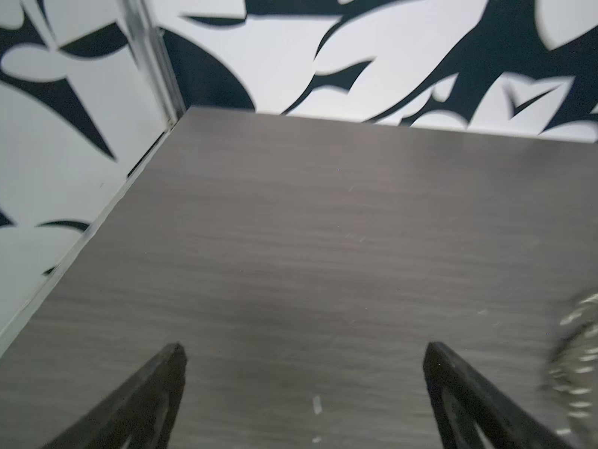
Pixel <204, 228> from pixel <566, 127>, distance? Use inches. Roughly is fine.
24 in

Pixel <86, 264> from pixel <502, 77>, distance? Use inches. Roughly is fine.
23 in

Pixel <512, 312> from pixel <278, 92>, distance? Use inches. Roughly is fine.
17 in

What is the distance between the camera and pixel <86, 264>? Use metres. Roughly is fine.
0.25 m

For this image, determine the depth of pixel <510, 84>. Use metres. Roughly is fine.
0.38 m

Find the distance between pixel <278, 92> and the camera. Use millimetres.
433 mm

